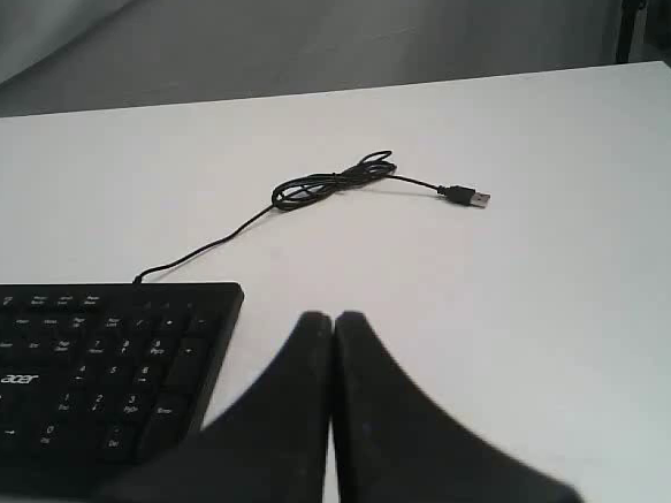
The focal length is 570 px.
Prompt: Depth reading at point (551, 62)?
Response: Approx. 109.9 cm

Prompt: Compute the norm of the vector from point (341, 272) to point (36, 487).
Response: Approx. 22.0 cm

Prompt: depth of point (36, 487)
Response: Approx. 28.2 cm

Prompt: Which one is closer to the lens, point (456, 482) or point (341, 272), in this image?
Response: Point (456, 482)

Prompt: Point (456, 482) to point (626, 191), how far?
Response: Approx. 44.6 cm

